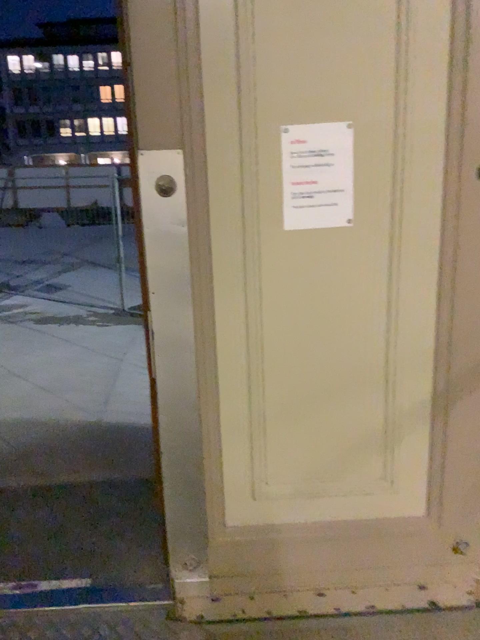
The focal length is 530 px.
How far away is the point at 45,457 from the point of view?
3078 millimetres

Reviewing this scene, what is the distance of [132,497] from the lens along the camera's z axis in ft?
8.52

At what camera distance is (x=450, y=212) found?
1.58 metres

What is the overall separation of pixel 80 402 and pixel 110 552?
6.32 ft

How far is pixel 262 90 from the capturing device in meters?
1.50

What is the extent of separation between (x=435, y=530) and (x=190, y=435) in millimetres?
919

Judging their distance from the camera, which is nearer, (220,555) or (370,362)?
(370,362)

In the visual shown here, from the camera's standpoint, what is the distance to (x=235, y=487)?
5.89ft

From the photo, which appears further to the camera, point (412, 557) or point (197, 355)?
point (412, 557)

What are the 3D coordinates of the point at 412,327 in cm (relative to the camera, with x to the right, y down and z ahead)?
(55, 5, 167)

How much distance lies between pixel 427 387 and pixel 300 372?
42 centimetres

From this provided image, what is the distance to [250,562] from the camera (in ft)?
6.08

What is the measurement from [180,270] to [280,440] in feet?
2.15

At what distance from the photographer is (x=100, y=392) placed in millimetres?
4172

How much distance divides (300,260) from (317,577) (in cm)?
112

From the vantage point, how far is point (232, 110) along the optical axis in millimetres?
1509

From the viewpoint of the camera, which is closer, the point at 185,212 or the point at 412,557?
the point at 185,212

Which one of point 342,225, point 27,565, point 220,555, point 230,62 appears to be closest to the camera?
point 230,62

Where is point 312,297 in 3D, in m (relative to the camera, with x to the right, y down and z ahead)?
(0.23, -0.05, 1.65)

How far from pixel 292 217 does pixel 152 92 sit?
1.75ft

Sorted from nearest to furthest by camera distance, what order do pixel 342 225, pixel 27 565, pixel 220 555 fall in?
pixel 342 225 → pixel 220 555 → pixel 27 565

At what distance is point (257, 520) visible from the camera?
5.98 ft

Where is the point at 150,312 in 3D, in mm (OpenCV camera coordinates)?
(-277, -1, 1653)
